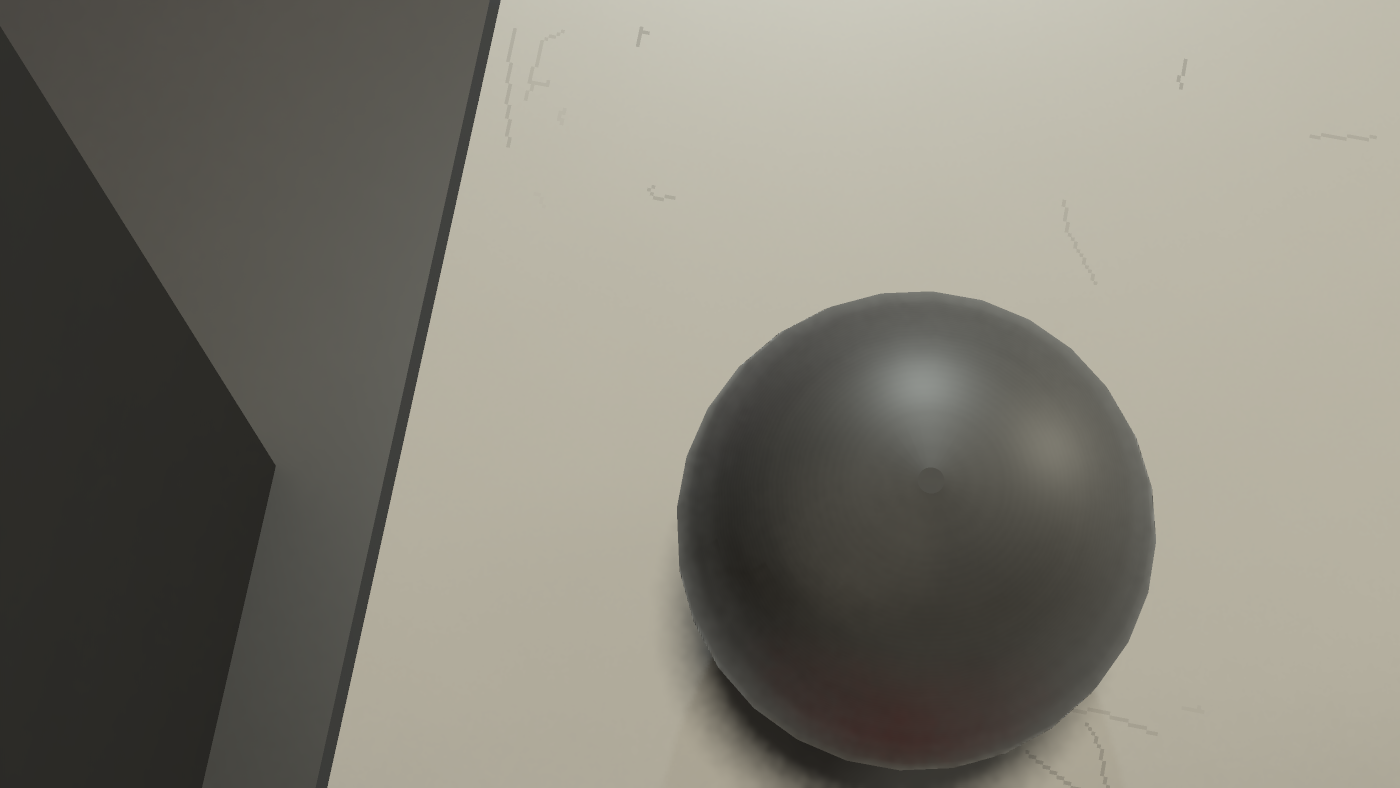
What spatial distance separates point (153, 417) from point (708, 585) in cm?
76.3

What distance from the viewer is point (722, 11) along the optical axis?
0.495m

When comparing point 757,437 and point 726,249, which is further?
point 726,249

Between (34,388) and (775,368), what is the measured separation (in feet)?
1.963

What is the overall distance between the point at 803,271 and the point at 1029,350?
6.8cm

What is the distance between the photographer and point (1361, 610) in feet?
1.551

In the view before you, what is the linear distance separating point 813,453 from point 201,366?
844 millimetres

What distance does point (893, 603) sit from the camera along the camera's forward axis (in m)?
0.410

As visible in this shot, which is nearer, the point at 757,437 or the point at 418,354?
the point at 757,437

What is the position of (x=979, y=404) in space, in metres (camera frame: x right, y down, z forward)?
(0.037, 0.001, 0.414)

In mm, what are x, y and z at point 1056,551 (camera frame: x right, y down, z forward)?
(47, 21, 413)

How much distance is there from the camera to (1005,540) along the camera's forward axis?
0.410m

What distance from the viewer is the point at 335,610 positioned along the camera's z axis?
1422 millimetres

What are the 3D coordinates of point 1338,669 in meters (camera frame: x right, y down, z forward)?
(0.095, 0.041, 0.471)

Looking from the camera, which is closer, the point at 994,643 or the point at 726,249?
the point at 994,643

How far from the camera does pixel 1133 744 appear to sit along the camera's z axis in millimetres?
468

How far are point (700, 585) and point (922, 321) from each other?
0.047m

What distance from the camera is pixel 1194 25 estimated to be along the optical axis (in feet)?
1.622

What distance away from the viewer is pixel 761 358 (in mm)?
433

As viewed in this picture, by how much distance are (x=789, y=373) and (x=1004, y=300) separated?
0.231ft

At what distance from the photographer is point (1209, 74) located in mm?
493
